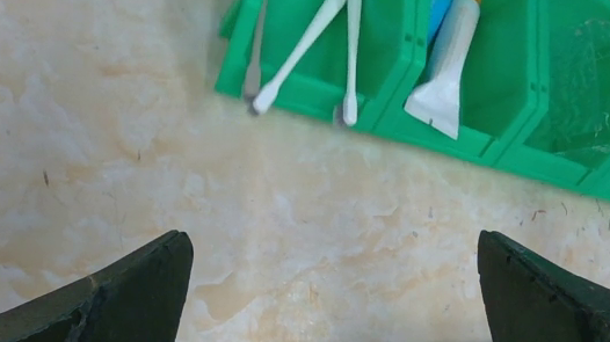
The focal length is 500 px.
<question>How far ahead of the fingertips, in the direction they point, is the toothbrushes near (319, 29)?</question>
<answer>approx. 25.1 cm</answer>
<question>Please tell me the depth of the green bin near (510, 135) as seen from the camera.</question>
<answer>approx. 40.9 cm</answer>
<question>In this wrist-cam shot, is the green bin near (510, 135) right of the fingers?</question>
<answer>yes</answer>
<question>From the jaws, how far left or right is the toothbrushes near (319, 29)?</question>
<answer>left by 1.0 cm</answer>
